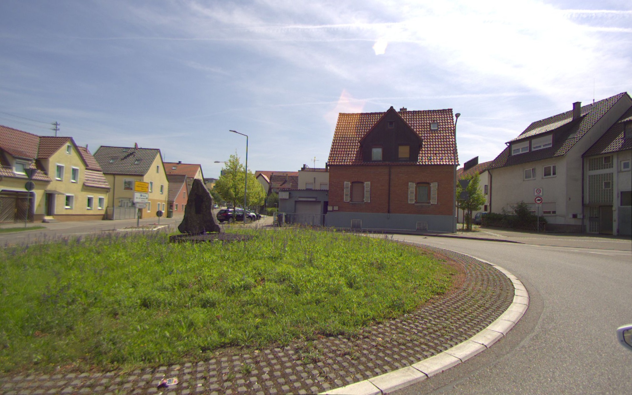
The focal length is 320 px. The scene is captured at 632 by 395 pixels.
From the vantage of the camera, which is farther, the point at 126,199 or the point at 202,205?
the point at 126,199

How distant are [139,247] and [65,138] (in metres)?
29.9

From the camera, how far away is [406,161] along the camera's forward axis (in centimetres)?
2376

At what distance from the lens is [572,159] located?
27148 millimetres

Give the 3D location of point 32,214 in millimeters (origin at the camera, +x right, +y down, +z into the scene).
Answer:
(-23547, 1145, 26706)

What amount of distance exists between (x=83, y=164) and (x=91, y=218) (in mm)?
5158

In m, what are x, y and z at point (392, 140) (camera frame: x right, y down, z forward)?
(5.57, -4.30, 24.42)

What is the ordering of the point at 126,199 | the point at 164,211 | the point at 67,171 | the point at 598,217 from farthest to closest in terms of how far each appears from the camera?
the point at 164,211 → the point at 126,199 → the point at 67,171 → the point at 598,217

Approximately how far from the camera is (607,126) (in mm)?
27439

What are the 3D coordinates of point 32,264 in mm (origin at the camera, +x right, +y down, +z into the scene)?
(-5106, 1106, 5780)

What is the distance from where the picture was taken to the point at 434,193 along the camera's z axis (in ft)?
76.8

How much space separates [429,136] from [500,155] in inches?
584

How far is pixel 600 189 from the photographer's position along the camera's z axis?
25.7 metres

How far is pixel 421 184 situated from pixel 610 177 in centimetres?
1496

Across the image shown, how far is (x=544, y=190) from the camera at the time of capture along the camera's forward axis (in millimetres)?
28646

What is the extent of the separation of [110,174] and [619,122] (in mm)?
51855

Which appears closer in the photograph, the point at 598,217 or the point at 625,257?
the point at 625,257

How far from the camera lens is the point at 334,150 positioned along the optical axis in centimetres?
2619

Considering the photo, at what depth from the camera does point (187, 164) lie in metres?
68.9

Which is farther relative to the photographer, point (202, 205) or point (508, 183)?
point (508, 183)

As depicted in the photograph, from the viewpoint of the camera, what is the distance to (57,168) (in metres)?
29.2

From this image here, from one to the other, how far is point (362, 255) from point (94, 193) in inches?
1428

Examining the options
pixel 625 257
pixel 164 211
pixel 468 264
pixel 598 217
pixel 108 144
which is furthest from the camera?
pixel 164 211
